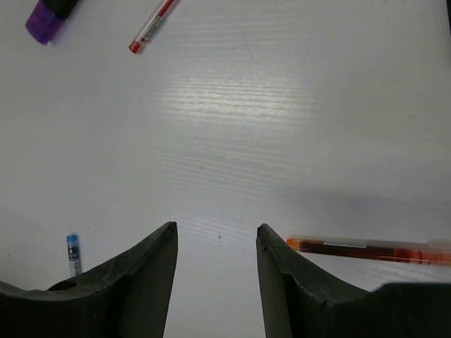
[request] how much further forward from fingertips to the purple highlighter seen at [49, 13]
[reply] Approximately 8.2 in.
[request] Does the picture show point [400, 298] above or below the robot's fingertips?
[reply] Below.
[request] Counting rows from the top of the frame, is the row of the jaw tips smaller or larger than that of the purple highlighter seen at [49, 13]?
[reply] Larger.
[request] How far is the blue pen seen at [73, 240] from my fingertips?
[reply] Approximately 10.0 in.
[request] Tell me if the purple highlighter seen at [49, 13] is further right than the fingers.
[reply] No.
